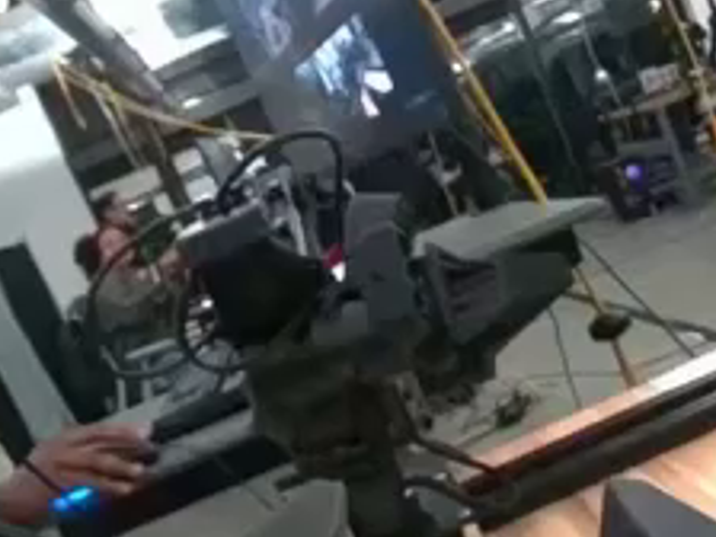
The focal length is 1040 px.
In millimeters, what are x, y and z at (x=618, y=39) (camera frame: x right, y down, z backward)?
(1367, -1188, -5495)

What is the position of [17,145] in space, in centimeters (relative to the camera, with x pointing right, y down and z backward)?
(-162.1, -57.9, -505.0)

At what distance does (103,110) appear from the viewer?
5091 millimetres

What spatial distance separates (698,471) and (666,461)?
0.038 metres

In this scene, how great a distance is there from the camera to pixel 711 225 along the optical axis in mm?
5152

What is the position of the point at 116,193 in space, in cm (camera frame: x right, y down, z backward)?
(-116.6, -35.6, -510.7)

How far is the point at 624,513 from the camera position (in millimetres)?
96

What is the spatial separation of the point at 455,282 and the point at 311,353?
0.320ft

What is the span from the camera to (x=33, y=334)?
4.869m

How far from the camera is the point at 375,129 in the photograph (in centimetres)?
129.0

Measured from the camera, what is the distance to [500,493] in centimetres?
77.0

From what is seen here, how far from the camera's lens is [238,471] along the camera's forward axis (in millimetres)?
1106

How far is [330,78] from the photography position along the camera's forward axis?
134.4 centimetres

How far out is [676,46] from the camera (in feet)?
17.699

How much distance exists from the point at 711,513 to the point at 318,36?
2.847 feet

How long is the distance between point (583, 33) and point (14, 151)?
2.931 meters

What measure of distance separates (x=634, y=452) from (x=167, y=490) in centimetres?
55.2
